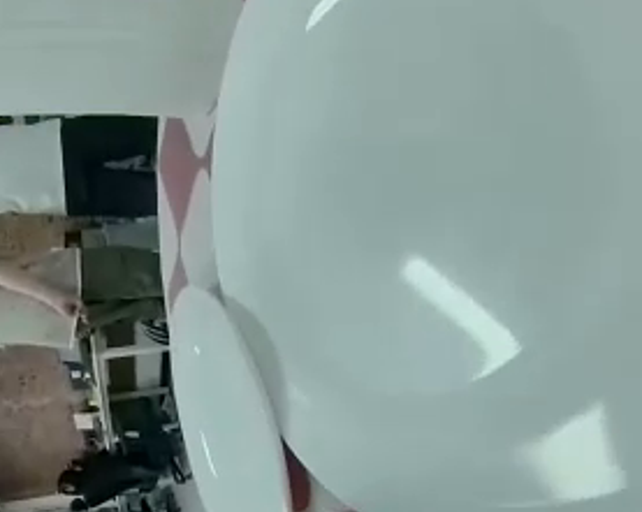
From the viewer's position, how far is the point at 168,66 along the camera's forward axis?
13.3 centimetres

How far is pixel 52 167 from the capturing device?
96.6 cm

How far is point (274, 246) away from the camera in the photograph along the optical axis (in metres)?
0.120

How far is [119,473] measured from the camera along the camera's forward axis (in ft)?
5.671

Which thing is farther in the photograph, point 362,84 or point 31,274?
point 31,274

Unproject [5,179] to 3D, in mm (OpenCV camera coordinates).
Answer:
(-985, -319, 871)

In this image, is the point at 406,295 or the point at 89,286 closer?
the point at 406,295

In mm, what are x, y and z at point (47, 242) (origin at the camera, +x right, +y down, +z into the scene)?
(-1793, -190, 1926)

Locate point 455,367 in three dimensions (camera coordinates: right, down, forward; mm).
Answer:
(29, 22, 71)

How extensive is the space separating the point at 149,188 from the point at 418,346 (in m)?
1.323

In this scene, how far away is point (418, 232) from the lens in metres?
0.080

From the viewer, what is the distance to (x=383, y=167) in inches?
3.38

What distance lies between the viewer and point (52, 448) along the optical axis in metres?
2.750

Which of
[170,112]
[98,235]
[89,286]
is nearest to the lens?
[170,112]

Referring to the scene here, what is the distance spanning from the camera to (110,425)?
2367 mm

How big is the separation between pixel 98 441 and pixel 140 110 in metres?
3.953

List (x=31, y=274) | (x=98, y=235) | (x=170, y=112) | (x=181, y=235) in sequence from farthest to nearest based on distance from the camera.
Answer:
(x=98, y=235) > (x=31, y=274) > (x=181, y=235) > (x=170, y=112)

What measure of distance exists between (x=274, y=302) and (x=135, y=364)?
10.837 ft

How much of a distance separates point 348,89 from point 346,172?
0.021m

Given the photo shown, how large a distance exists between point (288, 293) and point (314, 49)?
73 millimetres

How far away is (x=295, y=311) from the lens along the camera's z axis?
113 millimetres

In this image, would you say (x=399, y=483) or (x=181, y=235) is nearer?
(x=399, y=483)
